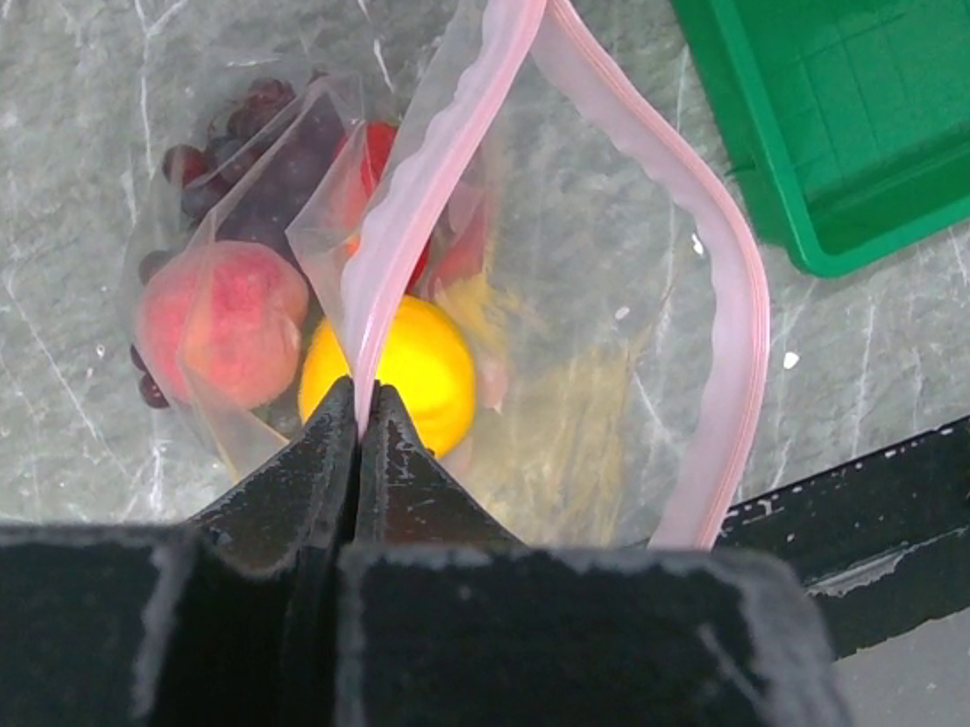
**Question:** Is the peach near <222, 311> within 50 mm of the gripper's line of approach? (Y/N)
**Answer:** N

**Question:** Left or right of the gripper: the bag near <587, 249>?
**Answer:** right

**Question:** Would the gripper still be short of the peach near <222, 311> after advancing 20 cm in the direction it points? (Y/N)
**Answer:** N

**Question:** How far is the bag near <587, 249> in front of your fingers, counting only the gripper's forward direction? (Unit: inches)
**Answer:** 8.5 in

